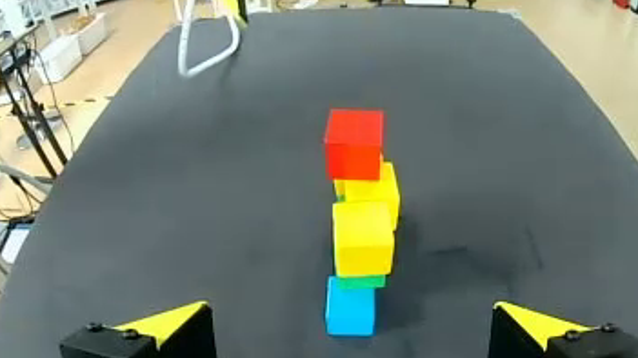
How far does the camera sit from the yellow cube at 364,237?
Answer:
194 mm
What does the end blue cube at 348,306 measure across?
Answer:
29 mm
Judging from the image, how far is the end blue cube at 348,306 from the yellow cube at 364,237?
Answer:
62 mm
